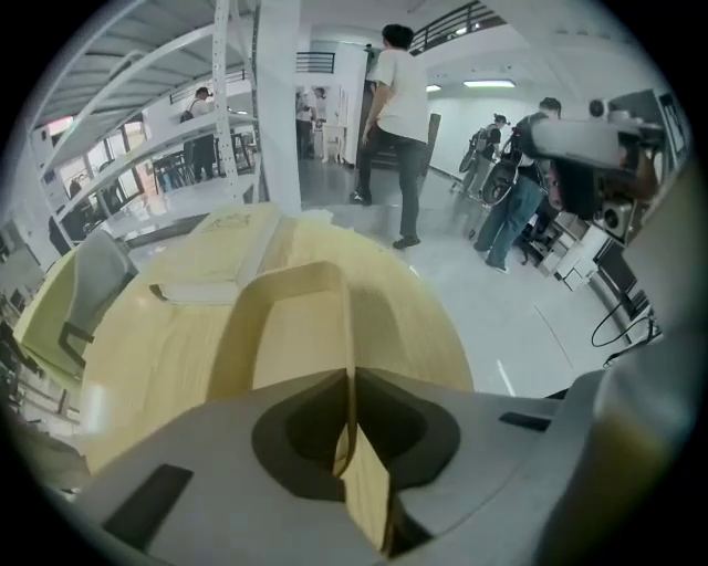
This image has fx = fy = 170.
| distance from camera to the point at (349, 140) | 261 cm |
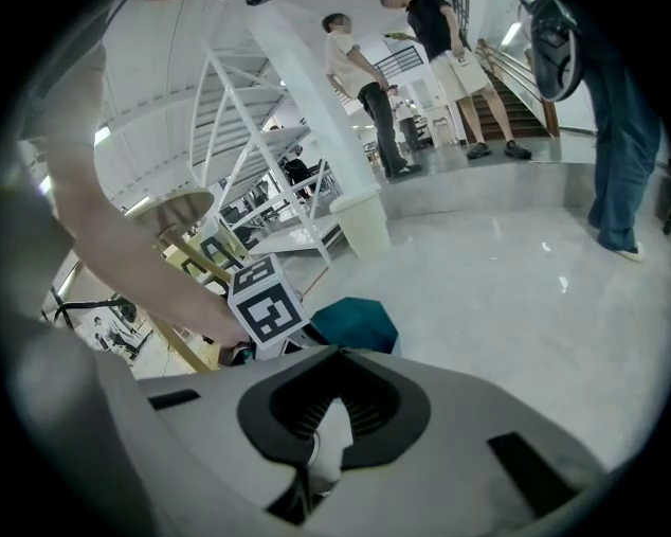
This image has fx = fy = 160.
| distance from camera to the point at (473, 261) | 61 cm |
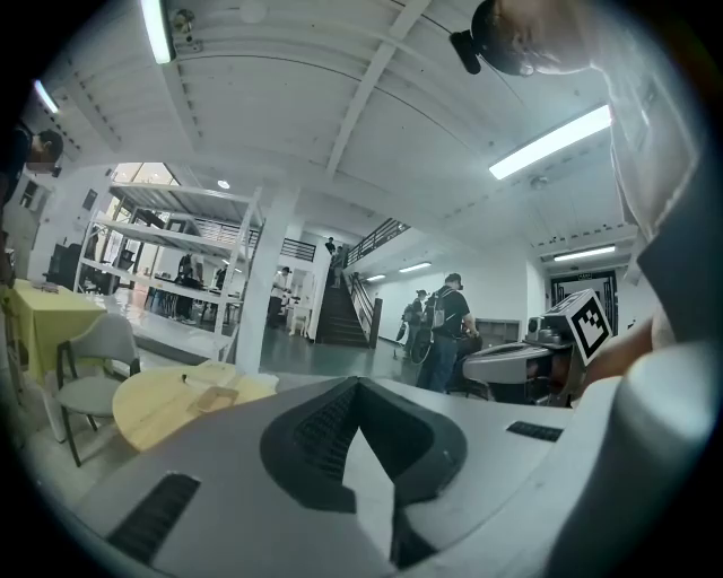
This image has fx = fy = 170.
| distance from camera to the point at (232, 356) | 149 cm |
